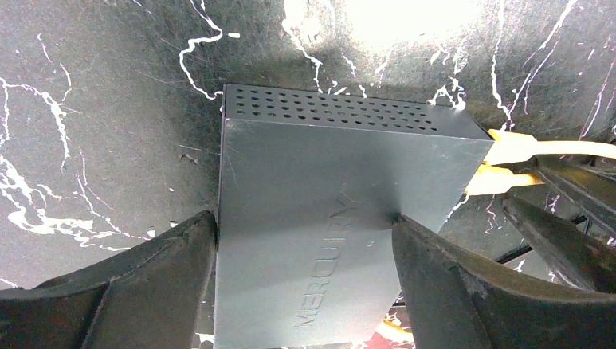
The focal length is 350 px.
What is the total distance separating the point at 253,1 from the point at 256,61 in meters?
0.019

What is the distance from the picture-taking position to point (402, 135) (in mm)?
119

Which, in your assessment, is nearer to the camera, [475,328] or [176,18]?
[475,328]

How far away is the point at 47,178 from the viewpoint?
0.445 feet

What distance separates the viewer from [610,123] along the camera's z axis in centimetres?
16.8

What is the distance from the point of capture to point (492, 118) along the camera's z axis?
0.503 ft

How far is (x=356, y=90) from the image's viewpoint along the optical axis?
0.133 m

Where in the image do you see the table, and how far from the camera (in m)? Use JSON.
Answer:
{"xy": [80, 102], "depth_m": 0.119}

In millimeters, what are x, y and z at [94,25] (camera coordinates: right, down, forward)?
(-65, -45, 104)

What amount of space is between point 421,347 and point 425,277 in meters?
0.024

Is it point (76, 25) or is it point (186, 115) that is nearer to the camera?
point (76, 25)

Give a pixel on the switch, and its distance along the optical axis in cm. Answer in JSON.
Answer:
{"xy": [319, 221], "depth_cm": 14.0}

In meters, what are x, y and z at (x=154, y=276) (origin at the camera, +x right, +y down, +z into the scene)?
(-0.040, 0.027, 0.090)

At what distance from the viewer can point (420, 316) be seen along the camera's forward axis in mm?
112

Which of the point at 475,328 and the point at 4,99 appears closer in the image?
the point at 475,328

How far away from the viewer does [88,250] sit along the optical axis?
6.49 inches

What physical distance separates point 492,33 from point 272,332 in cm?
18.1

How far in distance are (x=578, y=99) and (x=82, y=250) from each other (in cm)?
24.2

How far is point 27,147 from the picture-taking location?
0.126m
